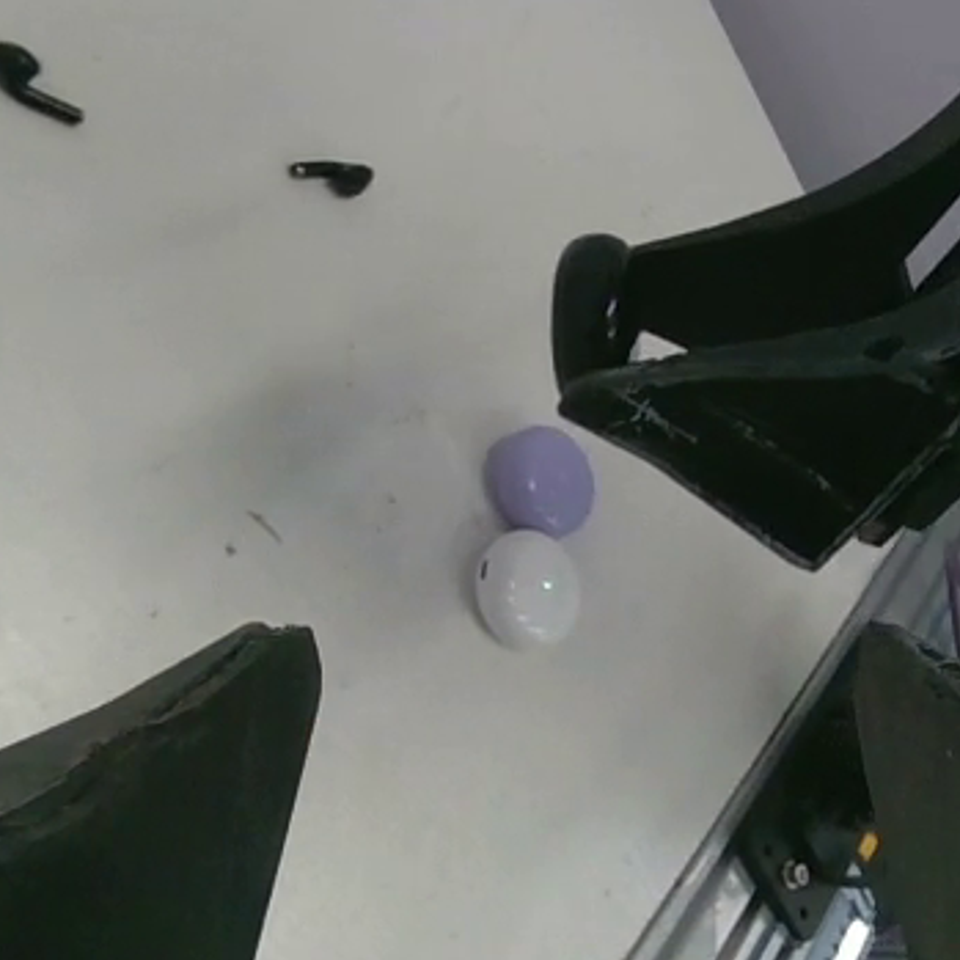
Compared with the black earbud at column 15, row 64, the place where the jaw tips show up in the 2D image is lower.
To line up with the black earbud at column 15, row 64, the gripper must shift left.
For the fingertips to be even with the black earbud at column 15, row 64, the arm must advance 24.8 centimeters.
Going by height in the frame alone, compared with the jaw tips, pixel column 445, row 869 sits lower.
